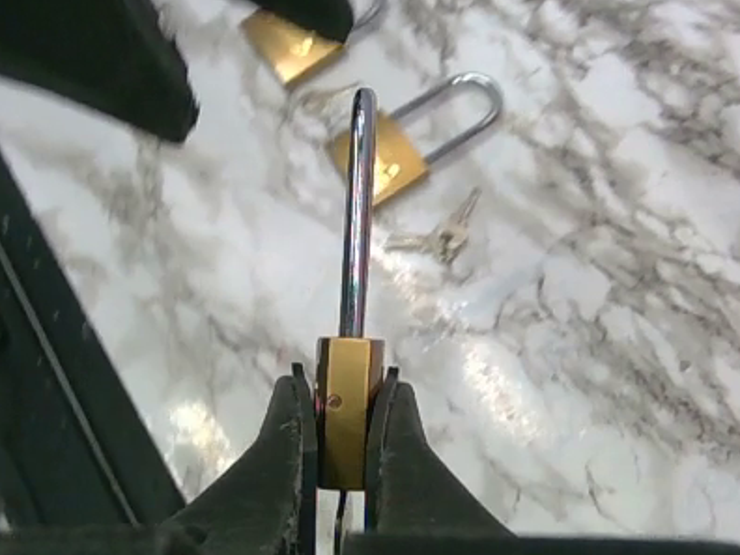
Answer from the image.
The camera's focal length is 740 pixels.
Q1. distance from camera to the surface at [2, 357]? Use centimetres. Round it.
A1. About 48 cm.

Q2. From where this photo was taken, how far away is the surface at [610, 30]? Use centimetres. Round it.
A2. About 48 cm.

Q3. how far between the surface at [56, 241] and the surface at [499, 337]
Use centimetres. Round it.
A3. About 30 cm.

